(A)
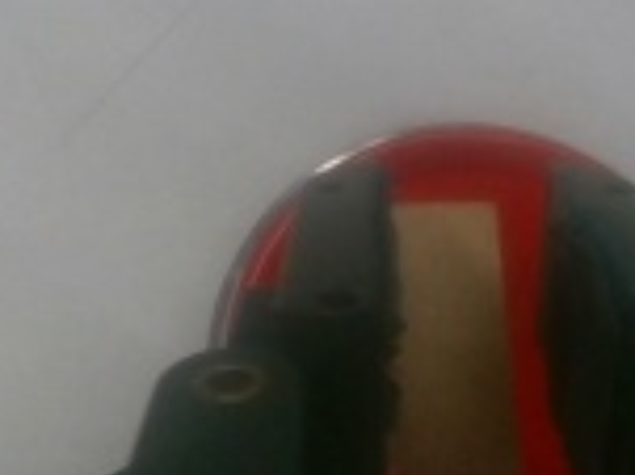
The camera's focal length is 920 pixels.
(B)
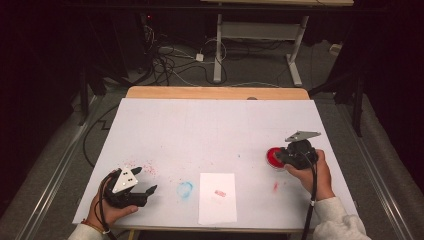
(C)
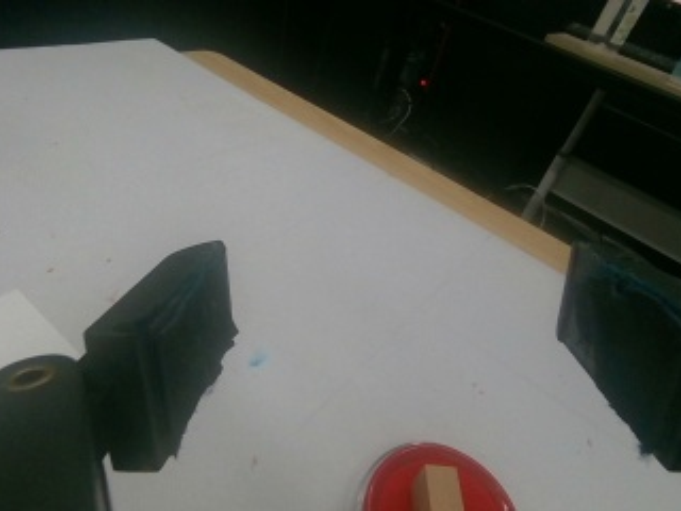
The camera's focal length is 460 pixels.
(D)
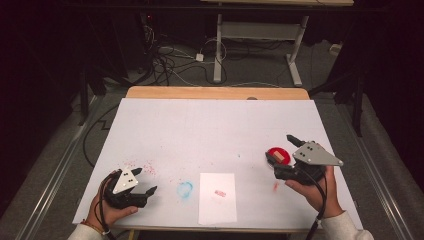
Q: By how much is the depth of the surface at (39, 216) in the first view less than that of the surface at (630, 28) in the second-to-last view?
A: 105.7 centimeters
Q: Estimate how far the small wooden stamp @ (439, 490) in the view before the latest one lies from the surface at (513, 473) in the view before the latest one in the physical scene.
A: Roughly 8.1 centimeters
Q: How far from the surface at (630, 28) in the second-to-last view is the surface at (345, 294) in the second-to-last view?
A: Roughly 135.1 centimeters
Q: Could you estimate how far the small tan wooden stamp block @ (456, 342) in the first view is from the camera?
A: Roughly 9.2 centimeters
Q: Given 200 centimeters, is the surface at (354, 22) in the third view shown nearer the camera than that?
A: Yes
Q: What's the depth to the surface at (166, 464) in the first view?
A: Roughly 6.4 centimeters
